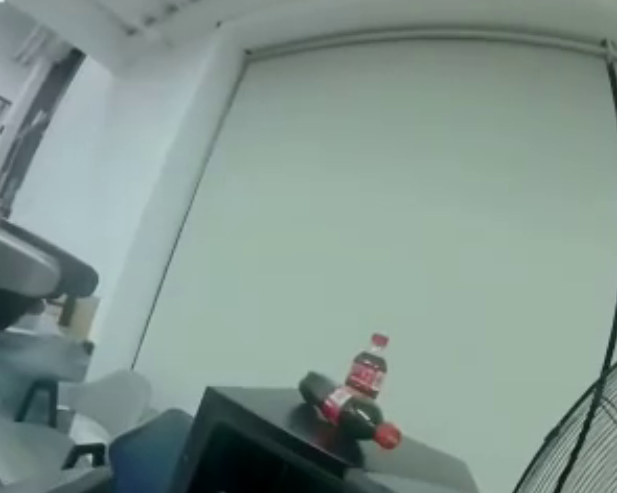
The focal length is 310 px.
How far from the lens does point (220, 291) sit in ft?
4.195

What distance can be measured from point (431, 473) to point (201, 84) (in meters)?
1.788

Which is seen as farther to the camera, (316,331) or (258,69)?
(258,69)

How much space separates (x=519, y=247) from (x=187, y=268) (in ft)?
4.239

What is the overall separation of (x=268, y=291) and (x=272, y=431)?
34.49 inches

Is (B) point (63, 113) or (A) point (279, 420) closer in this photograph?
(A) point (279, 420)

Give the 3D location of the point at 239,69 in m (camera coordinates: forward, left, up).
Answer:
(1.742, 0.349, 1.025)

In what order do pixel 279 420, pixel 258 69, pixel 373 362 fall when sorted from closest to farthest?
pixel 279 420 → pixel 373 362 → pixel 258 69

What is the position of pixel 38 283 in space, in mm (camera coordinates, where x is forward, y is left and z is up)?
(141, 155, -15)

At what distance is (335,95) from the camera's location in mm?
1413

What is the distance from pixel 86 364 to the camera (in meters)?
1.106

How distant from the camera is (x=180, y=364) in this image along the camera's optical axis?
122.3cm

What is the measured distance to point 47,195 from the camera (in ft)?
6.485

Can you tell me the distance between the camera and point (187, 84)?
157.4 cm

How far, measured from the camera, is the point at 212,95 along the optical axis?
5.258ft

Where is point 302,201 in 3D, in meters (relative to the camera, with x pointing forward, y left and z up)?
(1.280, 0.022, 0.177)

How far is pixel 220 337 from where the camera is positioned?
1.198 metres

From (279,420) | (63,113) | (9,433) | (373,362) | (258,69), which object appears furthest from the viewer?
(63,113)

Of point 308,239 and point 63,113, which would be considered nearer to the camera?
point 308,239

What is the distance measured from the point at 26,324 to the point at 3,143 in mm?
5788

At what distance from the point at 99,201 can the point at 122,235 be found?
0.402 m

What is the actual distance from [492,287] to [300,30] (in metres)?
1.491

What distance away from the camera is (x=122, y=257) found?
4.203 ft
